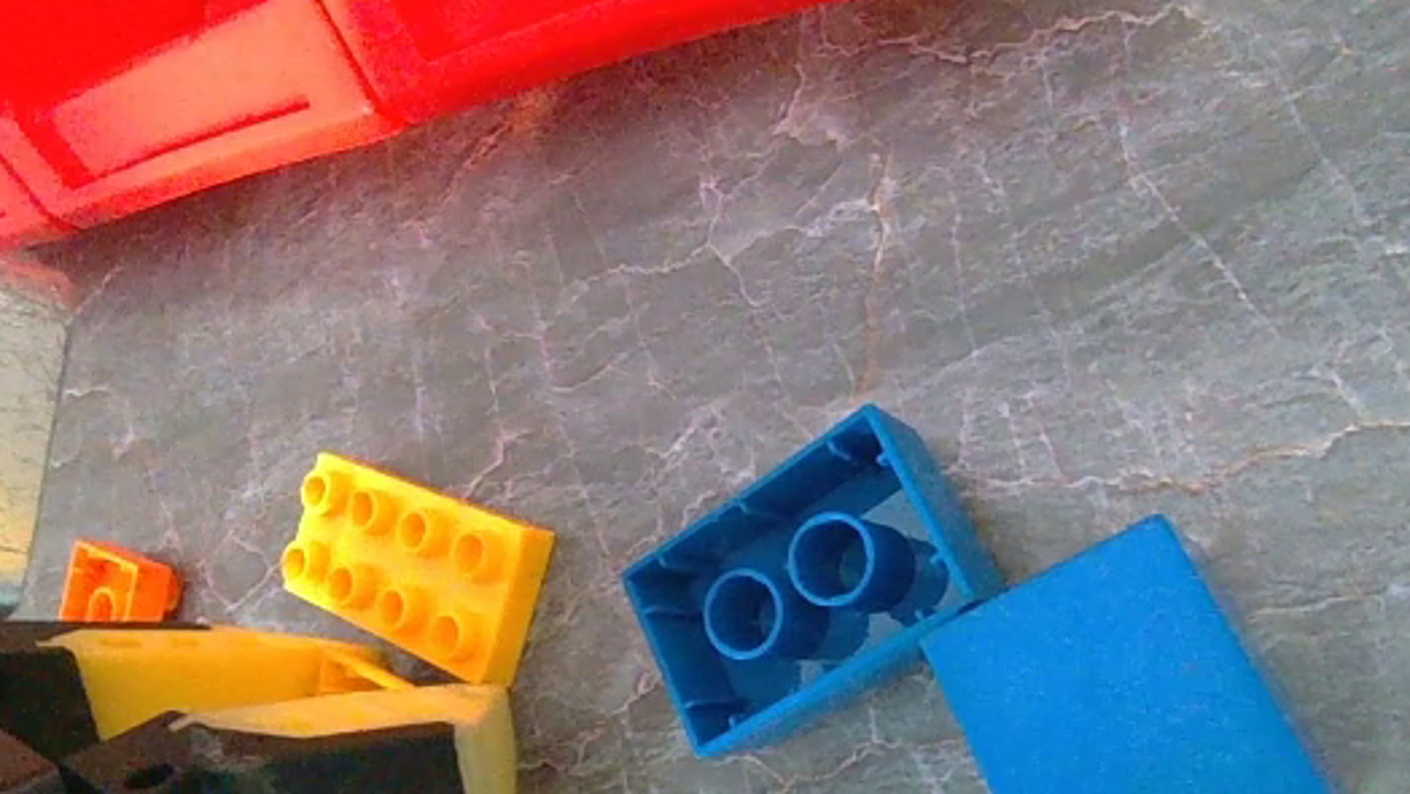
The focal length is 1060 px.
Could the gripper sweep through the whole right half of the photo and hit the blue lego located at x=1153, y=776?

Yes

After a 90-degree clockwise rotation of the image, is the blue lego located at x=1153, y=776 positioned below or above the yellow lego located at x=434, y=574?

Below

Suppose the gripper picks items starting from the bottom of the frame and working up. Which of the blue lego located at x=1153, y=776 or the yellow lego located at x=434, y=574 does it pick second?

The yellow lego

